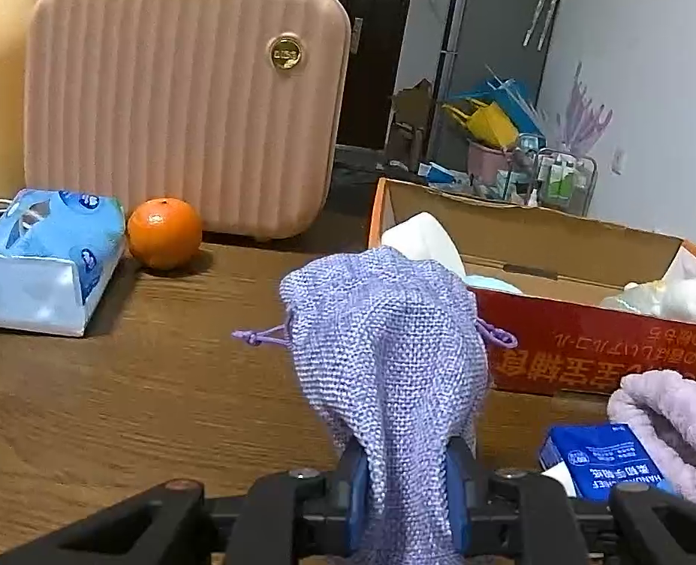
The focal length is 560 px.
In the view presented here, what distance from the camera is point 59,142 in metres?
0.468

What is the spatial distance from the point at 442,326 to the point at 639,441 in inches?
7.26

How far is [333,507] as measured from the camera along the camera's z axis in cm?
9.9

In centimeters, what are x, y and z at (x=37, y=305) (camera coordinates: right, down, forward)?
(-20.5, 1.2, 32.8)

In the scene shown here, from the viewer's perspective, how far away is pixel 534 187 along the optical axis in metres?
2.025

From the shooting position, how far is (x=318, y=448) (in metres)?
0.281

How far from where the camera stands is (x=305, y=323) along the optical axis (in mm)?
170

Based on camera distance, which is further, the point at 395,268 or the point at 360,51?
the point at 360,51

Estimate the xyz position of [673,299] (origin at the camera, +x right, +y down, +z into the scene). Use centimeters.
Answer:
(22.3, 1.0, 34.1)

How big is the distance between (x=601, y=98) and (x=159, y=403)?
2.179 meters

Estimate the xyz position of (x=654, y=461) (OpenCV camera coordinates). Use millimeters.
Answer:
(159, 93, 251)

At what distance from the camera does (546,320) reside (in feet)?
1.053

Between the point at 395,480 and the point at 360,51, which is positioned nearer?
the point at 395,480

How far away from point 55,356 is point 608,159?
1.996 meters

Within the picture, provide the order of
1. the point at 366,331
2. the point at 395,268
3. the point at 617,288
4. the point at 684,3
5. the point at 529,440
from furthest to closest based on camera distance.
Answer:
the point at 684,3, the point at 617,288, the point at 529,440, the point at 395,268, the point at 366,331

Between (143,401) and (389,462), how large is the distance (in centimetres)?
20.6

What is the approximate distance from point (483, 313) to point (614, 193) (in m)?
1.740

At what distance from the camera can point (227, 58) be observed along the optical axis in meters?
0.440

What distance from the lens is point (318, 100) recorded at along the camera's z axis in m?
0.459

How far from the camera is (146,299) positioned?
0.401 metres

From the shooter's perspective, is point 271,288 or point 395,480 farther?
point 271,288

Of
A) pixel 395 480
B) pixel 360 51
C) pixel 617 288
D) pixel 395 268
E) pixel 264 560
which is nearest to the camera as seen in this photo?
pixel 264 560

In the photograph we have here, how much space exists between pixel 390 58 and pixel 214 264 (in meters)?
4.451
